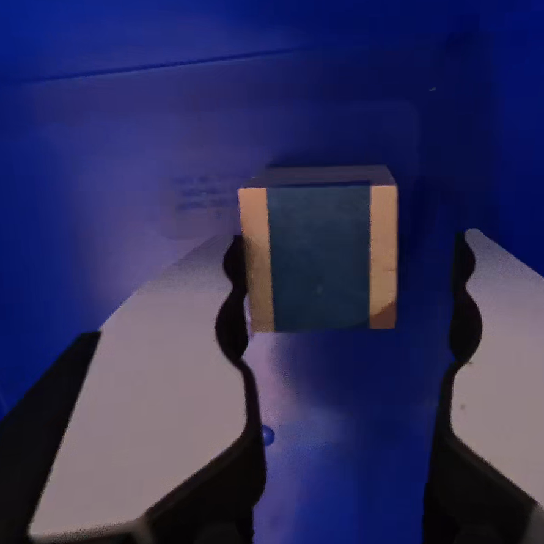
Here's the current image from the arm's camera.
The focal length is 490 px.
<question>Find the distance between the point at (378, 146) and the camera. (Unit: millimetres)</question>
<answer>around 149 millimetres</answer>
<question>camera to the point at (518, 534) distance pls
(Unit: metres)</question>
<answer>around 0.06 metres</answer>
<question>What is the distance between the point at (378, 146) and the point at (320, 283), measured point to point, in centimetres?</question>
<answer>around 5 centimetres</answer>
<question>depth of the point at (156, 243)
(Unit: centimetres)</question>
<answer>around 17 centimetres</answer>
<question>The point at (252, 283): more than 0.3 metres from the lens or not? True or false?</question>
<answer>false</answer>
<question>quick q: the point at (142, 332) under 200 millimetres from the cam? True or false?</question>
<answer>true</answer>
